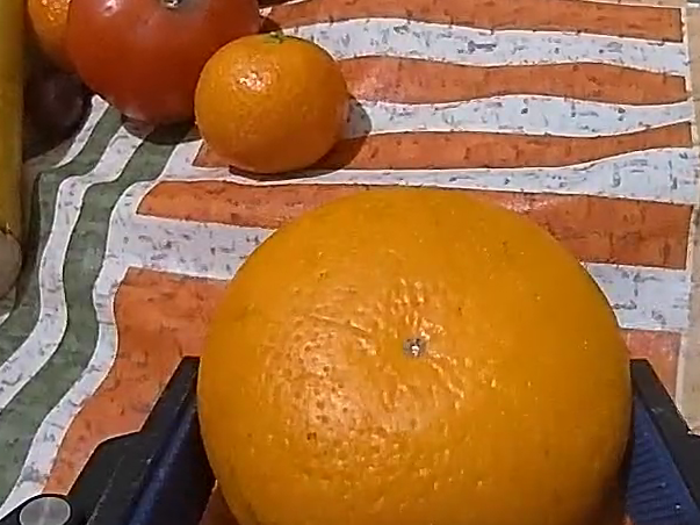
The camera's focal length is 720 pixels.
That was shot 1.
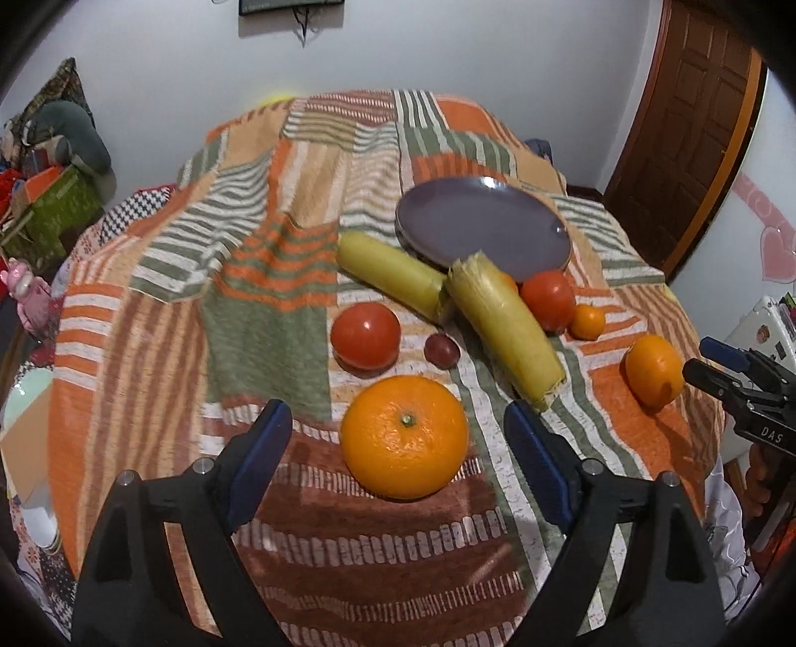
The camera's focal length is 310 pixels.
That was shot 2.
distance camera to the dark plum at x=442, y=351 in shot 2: 0.20 meters
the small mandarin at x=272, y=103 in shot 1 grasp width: 0.03 meters
